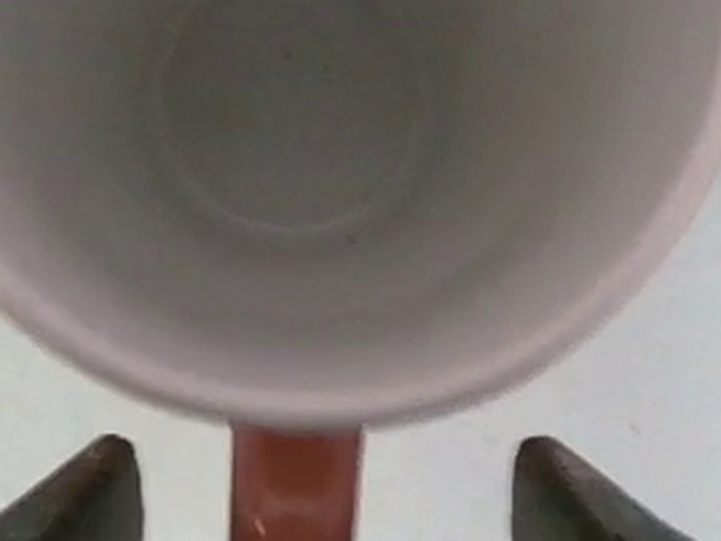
i need the depth for the pale pink mug seen at (x=304, y=30)
Options: 8.9cm | 4.1cm | 19.5cm | 42.7cm
19.5cm
Quick one: depth of the surface at (x=288, y=408)?
Options: 20.2cm | 10.0cm
10.0cm
Along the viewing direction, how far away is the surface at (x=649, y=432)?
Options: 39.4cm | 22.0cm
22.0cm
How far off is the pale pink mug seen at (x=304, y=30) from the surface at (x=116, y=496)?
Options: 5.1cm | 2.9cm | 9.3cm | 16.7cm
9.3cm
